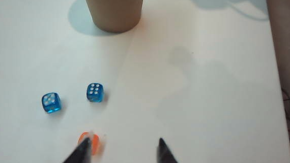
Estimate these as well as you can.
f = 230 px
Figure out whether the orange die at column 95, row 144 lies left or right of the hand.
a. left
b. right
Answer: a
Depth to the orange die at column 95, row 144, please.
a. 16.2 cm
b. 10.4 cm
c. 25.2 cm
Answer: a
